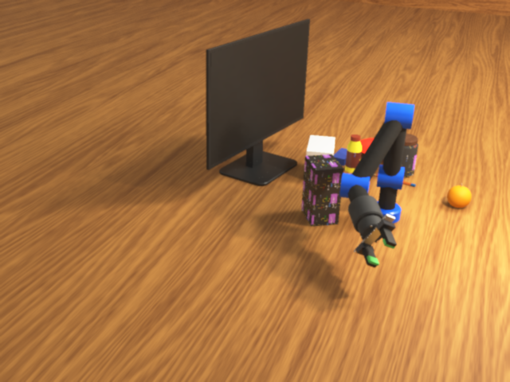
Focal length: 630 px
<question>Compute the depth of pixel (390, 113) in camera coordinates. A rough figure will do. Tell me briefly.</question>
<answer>Looks like 1.5 m.</answer>
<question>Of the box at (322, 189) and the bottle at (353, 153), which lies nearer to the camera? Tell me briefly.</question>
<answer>The box is in front.</answer>
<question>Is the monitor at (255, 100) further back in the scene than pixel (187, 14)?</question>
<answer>No</answer>
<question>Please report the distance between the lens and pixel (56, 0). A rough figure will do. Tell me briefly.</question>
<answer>About 4.5 m.</answer>
